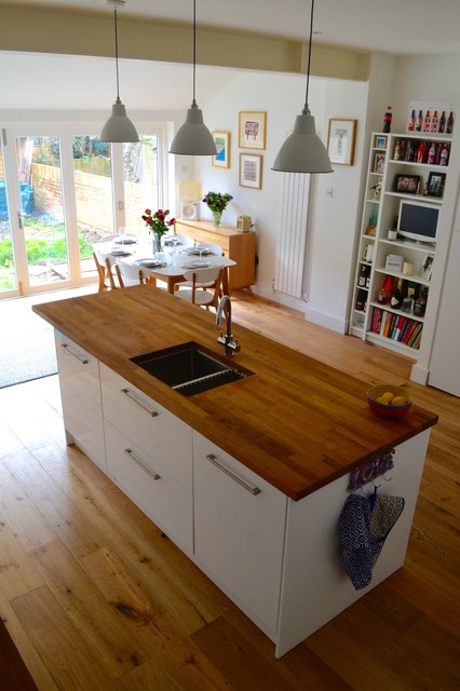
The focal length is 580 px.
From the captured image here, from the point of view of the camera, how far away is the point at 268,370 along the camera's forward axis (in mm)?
2859

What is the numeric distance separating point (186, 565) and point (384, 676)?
1.03 meters

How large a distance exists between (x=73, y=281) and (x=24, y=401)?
3037 mm

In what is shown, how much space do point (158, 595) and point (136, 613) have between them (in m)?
0.14

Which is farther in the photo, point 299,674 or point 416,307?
point 416,307

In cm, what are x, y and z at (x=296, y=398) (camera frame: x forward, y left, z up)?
(259, -30, -24)

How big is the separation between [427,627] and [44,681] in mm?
1642

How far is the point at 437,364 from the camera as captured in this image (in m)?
4.80

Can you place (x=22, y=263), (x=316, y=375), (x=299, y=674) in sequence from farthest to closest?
(x=22, y=263)
(x=316, y=375)
(x=299, y=674)

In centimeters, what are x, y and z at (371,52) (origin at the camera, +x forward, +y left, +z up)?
(492, -121, 249)

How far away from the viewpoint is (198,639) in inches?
98.2

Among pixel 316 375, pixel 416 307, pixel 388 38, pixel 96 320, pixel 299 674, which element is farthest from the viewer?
pixel 416 307

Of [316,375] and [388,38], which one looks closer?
[316,375]

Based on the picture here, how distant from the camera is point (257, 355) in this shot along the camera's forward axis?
303 centimetres

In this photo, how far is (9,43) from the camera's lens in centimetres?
347

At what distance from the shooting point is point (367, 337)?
227 inches

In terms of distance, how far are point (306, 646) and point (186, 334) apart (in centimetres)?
166

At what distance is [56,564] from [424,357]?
3350 millimetres

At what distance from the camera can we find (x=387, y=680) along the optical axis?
7.67 feet

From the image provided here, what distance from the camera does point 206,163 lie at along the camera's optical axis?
7.36 m

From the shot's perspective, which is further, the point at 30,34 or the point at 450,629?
the point at 30,34

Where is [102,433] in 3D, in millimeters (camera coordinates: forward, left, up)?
(3354, 741, -510)

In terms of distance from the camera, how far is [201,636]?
8.23ft
